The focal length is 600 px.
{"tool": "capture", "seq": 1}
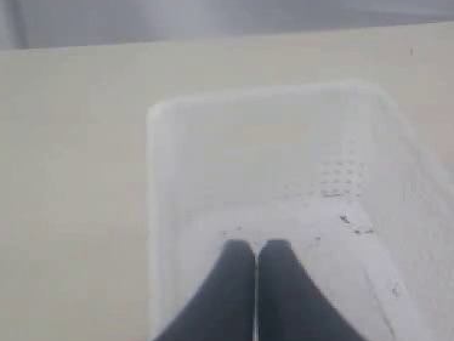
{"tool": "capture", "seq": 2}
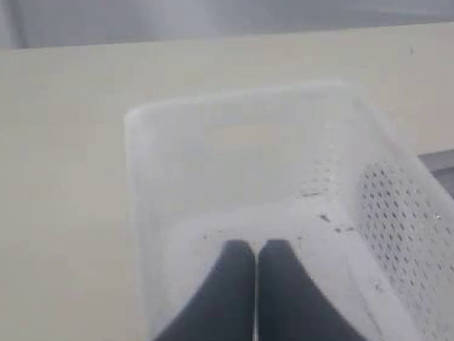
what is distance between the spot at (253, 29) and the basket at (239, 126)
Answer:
I'd say 0.422 metres.
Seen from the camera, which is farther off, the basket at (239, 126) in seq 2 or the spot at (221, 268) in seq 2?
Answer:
Looks like the basket at (239, 126) in seq 2.
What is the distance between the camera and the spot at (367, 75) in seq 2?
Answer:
Approximately 0.585 metres.
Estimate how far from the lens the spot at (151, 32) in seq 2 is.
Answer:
I'd estimate 0.749 metres.
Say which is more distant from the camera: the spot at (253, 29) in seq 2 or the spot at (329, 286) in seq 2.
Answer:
The farther one is the spot at (253, 29) in seq 2.
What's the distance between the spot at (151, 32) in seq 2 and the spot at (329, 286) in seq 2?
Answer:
Looks like 0.487 metres.
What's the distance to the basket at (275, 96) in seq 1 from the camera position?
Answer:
The depth is 0.376 metres.
